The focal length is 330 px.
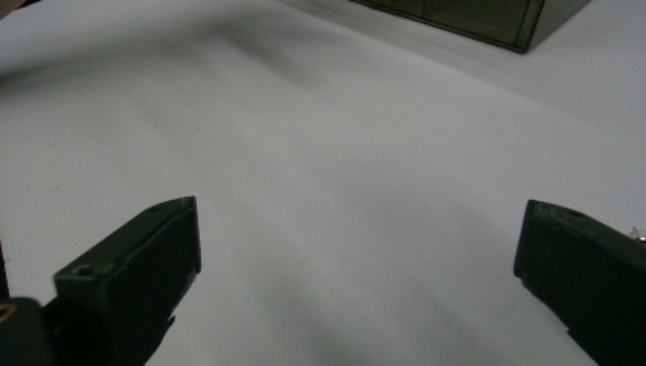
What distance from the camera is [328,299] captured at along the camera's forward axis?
0.430 ft

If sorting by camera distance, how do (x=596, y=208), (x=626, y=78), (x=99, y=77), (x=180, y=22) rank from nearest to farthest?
1. (x=596, y=208)
2. (x=626, y=78)
3. (x=99, y=77)
4. (x=180, y=22)

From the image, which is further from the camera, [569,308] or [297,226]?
[297,226]

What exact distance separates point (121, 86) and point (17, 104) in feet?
0.298

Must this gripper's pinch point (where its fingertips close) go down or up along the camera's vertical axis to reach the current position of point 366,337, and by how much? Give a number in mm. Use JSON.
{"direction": "down", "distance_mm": 48}

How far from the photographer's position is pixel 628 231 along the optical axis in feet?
0.421

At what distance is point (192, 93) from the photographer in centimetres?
23.8

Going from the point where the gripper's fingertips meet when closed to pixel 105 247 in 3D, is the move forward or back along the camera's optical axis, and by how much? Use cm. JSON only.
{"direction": "back", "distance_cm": 5.0}

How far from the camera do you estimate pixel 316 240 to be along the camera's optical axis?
148mm

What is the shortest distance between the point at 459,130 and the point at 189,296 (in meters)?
0.155

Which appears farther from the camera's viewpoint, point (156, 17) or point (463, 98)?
point (156, 17)

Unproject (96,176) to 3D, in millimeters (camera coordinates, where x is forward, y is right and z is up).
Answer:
(199, -136, 5)

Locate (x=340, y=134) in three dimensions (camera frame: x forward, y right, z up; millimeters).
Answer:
(188, 11, 28)

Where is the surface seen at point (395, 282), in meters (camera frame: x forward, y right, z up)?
(0.131, 0.029, -0.039)

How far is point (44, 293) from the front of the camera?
152 millimetres

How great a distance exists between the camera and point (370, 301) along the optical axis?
12.8 cm

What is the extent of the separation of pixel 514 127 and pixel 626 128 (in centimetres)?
4.9

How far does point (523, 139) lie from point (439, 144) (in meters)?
0.041

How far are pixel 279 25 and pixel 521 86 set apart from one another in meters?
0.196

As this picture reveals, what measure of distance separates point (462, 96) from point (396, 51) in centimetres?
6.5

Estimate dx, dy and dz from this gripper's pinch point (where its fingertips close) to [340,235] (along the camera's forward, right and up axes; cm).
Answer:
(3.5, -0.1, -1.5)

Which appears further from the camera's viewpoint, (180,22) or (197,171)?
(180,22)

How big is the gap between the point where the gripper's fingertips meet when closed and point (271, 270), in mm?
52

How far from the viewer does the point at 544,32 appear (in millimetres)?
209

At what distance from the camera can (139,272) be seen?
6.2 centimetres

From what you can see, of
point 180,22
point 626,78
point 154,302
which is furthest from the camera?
point 180,22

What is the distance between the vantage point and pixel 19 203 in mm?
195
